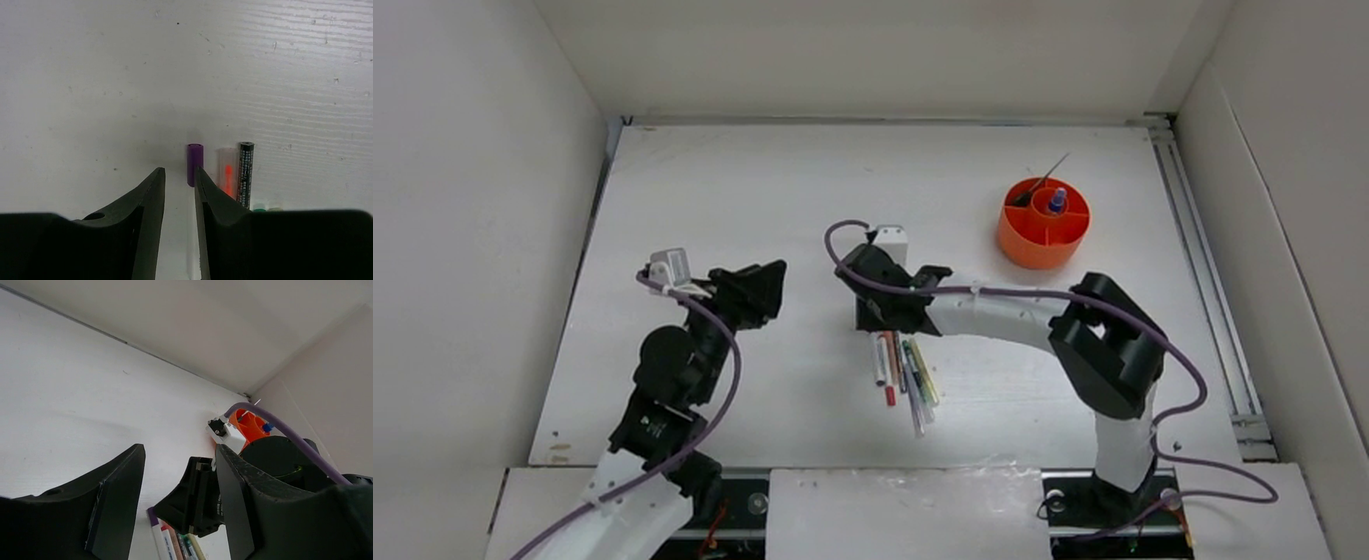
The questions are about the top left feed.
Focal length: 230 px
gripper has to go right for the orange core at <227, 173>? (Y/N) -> Y
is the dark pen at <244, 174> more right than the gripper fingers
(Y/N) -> Y
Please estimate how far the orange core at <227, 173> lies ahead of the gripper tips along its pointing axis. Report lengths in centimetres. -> 0.9
